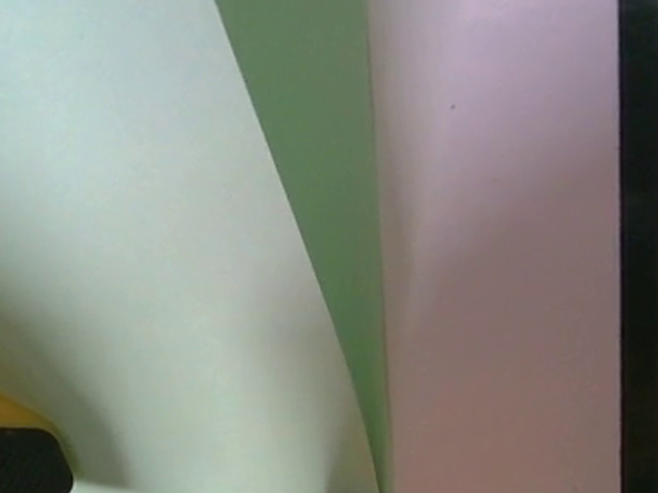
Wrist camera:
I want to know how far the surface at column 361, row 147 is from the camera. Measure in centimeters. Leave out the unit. 8.1
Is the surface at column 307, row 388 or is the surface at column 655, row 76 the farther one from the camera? surface at column 307, row 388
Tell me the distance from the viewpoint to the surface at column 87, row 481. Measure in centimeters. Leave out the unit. 12.6
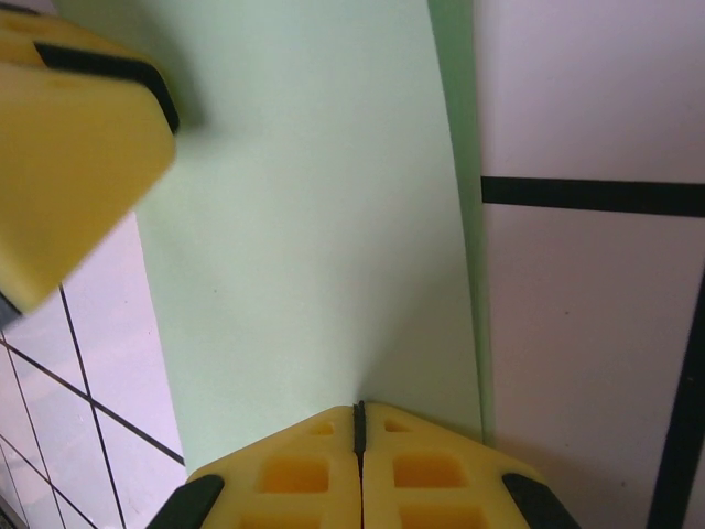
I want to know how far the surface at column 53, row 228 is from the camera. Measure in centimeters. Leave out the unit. 7.0
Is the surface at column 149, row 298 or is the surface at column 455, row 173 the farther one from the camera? surface at column 149, row 298
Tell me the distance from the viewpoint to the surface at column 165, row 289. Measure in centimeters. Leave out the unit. 12.6
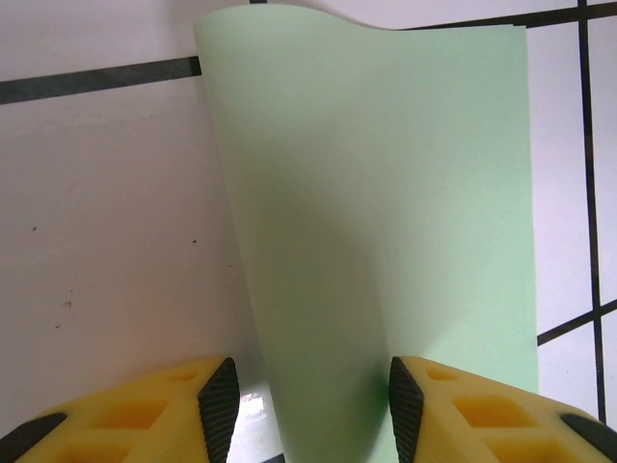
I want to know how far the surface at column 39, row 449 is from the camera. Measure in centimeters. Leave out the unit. 5.5
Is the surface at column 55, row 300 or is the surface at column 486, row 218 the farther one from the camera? surface at column 486, row 218
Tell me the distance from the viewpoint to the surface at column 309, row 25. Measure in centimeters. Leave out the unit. 8.7
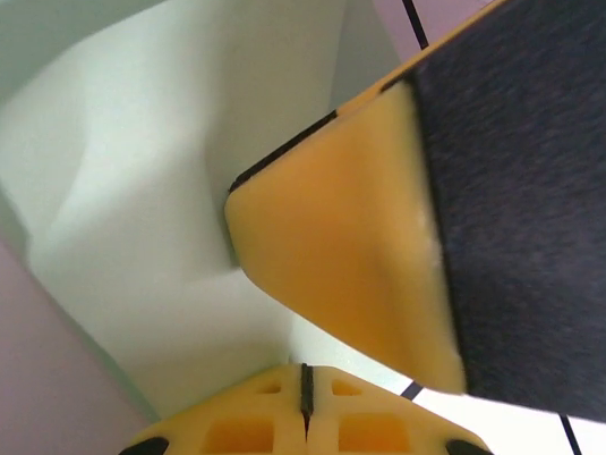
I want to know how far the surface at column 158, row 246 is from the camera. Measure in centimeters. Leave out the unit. 8.2
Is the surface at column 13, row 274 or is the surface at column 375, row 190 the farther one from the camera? surface at column 13, row 274
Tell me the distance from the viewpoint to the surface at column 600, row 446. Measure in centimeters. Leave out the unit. 16.6
